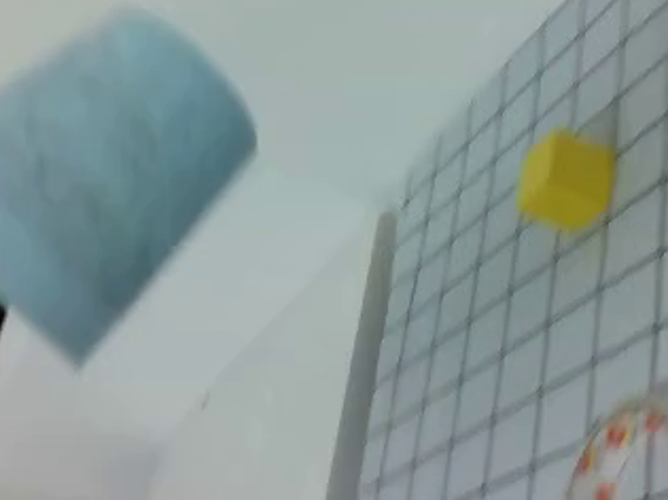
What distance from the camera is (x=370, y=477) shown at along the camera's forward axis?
74.8 cm

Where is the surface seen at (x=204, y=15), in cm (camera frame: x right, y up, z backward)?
(-7.9, 14.4, -77.8)

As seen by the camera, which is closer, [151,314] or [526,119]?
[526,119]

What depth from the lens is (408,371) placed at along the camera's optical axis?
2.427 feet

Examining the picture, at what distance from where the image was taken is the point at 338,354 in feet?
2.911

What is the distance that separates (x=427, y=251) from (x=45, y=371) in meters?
0.603

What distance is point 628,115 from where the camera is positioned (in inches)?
23.13

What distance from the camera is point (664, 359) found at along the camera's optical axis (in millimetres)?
492

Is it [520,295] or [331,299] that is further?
[331,299]

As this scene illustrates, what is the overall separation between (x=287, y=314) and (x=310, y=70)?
0.962ft

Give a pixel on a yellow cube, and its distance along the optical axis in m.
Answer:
(565,183), 0.574 m

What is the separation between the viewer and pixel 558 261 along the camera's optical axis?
0.606 metres

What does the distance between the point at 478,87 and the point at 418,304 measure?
140 mm

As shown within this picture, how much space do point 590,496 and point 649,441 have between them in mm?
39

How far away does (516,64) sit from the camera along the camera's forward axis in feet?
2.420

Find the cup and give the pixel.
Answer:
[81, 179]

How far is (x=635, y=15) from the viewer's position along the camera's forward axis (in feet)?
2.015

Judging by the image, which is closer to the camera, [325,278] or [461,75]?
[461,75]

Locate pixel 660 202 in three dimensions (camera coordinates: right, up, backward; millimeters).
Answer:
(136, 20, -535)
